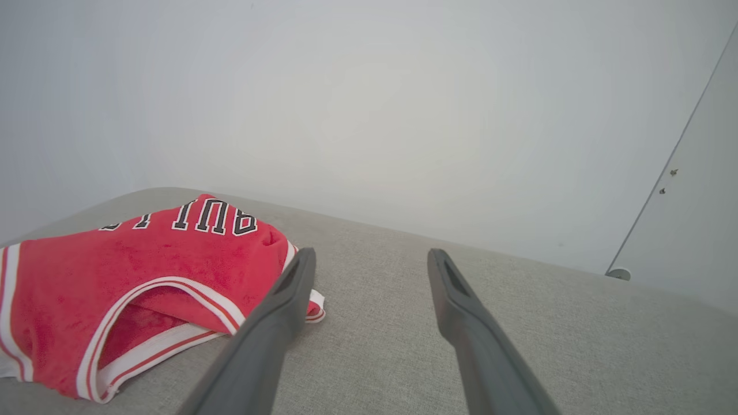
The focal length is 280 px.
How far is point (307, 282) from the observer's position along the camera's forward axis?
93mm

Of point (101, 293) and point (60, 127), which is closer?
point (101, 293)

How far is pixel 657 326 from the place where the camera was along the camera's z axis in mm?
309

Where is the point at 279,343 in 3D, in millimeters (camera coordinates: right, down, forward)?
(-24, 36, 75)

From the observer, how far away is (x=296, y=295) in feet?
0.279

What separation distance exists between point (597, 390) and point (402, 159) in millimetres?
440

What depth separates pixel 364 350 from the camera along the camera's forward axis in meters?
0.257

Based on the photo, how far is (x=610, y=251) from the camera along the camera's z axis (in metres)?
0.536

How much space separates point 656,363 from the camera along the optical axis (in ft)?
0.862

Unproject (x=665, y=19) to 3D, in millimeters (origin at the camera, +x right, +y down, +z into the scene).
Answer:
(410, -260, 370)

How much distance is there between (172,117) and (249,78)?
0.254 metres

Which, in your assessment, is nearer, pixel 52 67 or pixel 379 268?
pixel 379 268

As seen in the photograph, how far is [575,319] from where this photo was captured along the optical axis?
1.012ft

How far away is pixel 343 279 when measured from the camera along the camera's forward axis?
0.338 meters

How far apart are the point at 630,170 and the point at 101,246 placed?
72.2 centimetres

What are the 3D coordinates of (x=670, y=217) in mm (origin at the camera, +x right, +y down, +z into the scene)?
(585, 21, 535)

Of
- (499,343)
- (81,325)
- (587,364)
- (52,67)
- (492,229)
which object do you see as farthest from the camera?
(52,67)

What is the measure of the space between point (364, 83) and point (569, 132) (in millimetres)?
361

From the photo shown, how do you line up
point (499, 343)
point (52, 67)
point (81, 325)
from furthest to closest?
point (52, 67), point (81, 325), point (499, 343)

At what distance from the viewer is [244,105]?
2.022 feet

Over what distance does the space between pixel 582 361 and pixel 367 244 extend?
10.53 inches

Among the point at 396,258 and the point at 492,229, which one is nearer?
the point at 396,258

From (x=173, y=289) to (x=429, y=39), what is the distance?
49.2 centimetres
